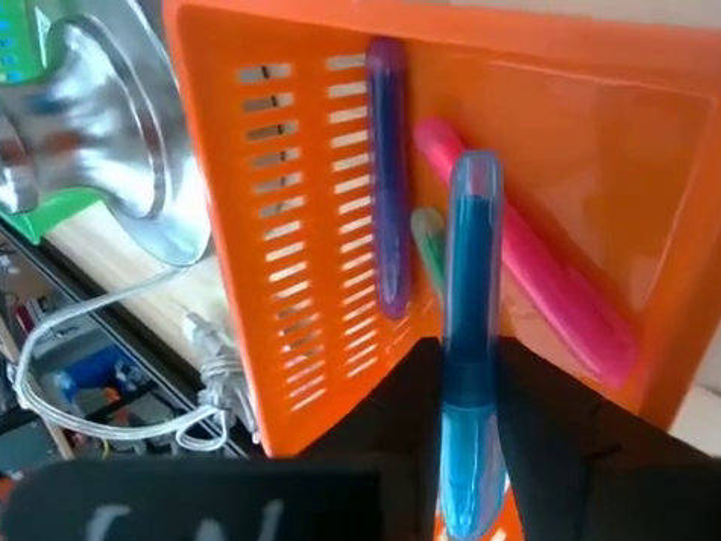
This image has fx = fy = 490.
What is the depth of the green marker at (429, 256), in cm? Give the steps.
Physical size ~ 2.6 cm
Endpoints: (426, 206), (432, 288)
Size in pixels = sqrt((432 - 426)**2 + (288 - 206)**2) = 82 px
Depth = focal length * physical size / size in pixels = 490 * 2.6 / 82 = 15.5 cm
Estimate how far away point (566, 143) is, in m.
0.12
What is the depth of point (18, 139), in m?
0.16
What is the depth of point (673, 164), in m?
0.10
